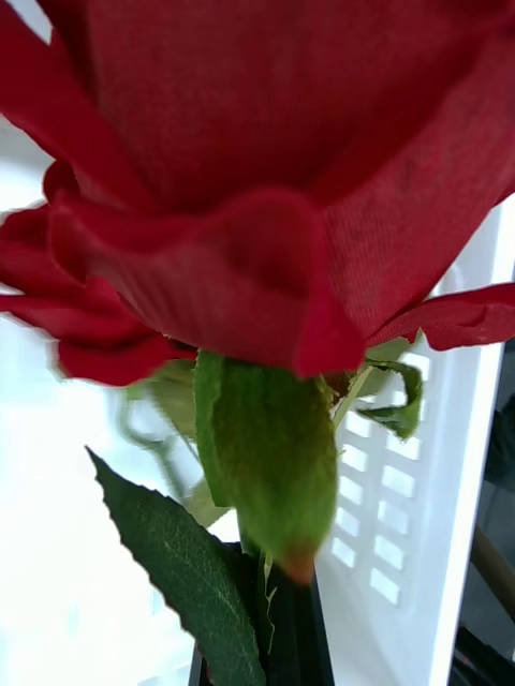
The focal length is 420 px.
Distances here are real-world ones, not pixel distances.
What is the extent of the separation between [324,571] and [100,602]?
165 mm

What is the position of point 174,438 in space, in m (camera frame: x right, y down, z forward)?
(-0.047, 0.057, 0.256)

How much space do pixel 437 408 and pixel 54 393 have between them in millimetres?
206

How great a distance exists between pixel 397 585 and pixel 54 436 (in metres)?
0.22

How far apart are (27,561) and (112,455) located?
7.3cm

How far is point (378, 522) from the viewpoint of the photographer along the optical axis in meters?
0.28

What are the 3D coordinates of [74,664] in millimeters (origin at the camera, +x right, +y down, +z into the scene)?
(-107, 193, 251)

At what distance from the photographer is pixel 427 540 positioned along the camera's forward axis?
238mm

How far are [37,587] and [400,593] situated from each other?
0.21 m

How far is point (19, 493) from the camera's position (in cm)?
22.4

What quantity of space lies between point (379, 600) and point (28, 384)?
252 mm

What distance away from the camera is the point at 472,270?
0.21m

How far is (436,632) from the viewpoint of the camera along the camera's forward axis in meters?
0.23

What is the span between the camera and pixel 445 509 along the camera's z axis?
22.9 cm

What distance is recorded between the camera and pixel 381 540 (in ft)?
0.90

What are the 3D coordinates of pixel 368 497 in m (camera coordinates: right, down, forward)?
(0.080, 0.105, 0.288)

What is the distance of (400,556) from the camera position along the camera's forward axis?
0.26 meters

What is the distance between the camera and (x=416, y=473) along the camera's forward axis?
0.25 m
